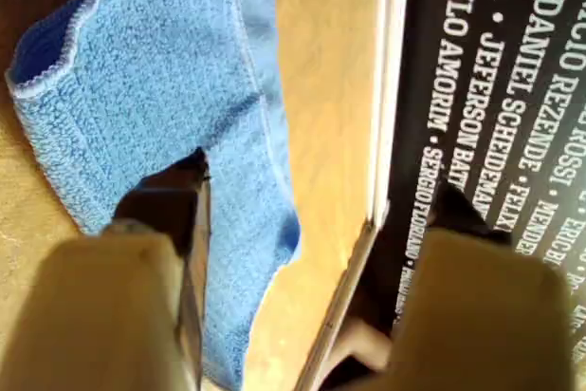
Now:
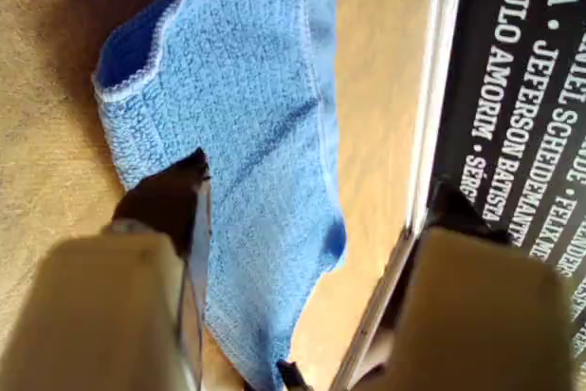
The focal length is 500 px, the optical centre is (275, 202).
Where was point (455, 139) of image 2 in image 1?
[411, 132]
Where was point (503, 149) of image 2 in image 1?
[458, 140]
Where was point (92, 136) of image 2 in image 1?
[14, 134]
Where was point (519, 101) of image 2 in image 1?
[470, 92]
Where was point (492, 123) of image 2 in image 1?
[446, 115]
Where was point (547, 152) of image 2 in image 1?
[499, 141]
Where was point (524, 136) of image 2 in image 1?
[477, 126]
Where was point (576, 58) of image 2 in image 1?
[521, 49]
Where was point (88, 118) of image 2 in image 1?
[7, 116]
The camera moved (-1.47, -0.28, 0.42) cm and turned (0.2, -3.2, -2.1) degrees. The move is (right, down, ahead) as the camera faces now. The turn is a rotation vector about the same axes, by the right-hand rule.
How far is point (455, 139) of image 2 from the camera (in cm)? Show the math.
In image 1: (411, 132)
Lens distortion: small
With the camera's turn undone = (411, 132) rotated by (-0.2, 3.2, 2.1) degrees = (444, 138)
Shift in x = 444 - 455 = -11 px
Pixels from centre = 444 - 275 = 169 px
Depth = (focal length · move right - pixels from centre · move ahead) / shift = (500 · (-1.47) - 169 · 0.42) / (-11) = (-735 - 70.98) / (-11) = -805.98 / (-11) = 73.3 cm
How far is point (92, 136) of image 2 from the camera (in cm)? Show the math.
In image 1: (14, 134)
Lens distortion: small
With the camera's turn undone = (14, 134) rotated by (-0.2, 3.2, 2.1) degrees = (51, 129)
Shift in x = 51 - 92 = -41 px
Pixels from centre = 51 - 275 = -224 px
Depth = (focal length · move right - pixels from centre · move ahead) / shift = (500 · (-1.47) - (-224) · 0.42) / (-41) = (-735 - (-94.08)) / (-41) = -640.92 / (-41) = 15.6 cm
